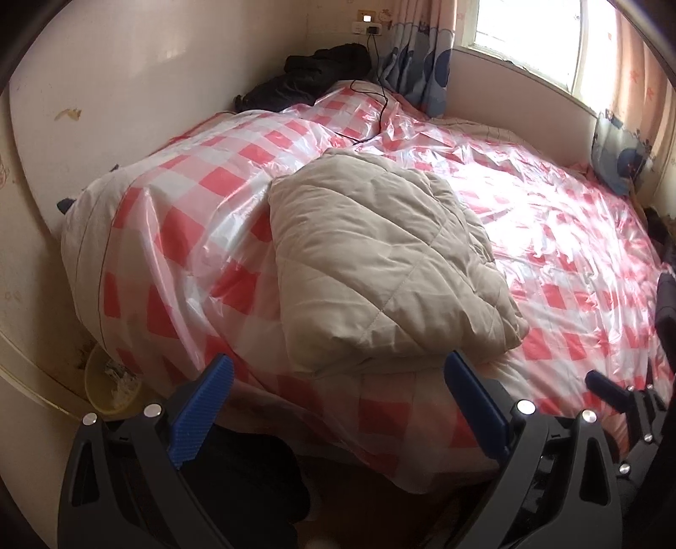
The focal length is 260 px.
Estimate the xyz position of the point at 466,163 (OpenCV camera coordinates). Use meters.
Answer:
(0.421, -0.391, 0.719)

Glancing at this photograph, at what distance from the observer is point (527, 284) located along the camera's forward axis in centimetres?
37.0

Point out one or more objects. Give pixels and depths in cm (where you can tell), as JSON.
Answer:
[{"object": "beige quilted garment", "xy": [380, 262], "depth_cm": 20.1}, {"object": "bed", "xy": [570, 237]}, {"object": "yellow bin", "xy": [105, 388]}, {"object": "black cable", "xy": [385, 105]}]

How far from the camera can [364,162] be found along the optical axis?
307 mm

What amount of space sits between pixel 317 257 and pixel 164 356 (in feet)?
0.76

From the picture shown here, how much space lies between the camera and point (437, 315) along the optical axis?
0.19 meters

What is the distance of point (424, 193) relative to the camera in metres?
0.28

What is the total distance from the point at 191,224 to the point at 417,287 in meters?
0.26

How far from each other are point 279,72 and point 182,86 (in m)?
0.55

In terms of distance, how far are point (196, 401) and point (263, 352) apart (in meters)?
0.19

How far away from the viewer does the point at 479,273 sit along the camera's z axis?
0.25 meters

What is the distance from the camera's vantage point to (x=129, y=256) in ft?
0.76

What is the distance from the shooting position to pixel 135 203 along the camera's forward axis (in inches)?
9.22

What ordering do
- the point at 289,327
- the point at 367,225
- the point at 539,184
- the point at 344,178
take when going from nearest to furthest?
the point at 289,327 < the point at 367,225 < the point at 344,178 < the point at 539,184

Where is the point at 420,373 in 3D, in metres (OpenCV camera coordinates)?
(0.087, 0.097, 0.254)

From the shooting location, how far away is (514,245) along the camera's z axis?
1.452 ft

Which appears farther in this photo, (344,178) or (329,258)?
(344,178)

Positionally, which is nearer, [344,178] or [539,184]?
[344,178]
